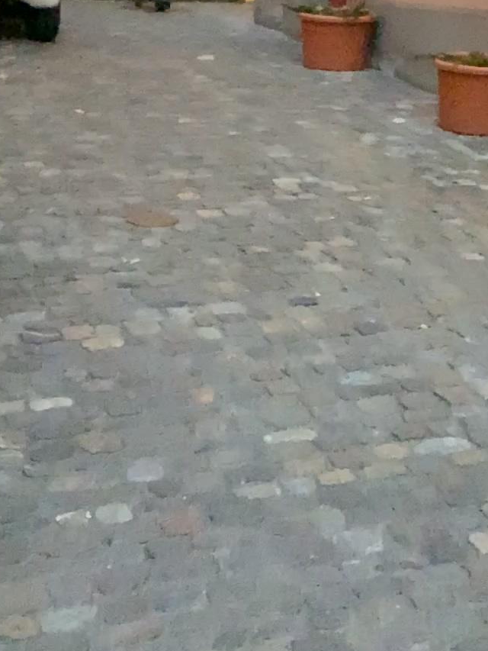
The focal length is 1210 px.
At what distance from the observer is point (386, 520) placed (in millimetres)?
2493

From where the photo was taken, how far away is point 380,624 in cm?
216

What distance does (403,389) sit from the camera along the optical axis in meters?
3.11

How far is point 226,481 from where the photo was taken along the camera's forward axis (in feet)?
8.64

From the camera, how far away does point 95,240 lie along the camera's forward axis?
4.11m

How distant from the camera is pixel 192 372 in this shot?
3160 mm

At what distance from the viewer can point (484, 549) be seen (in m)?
2.40
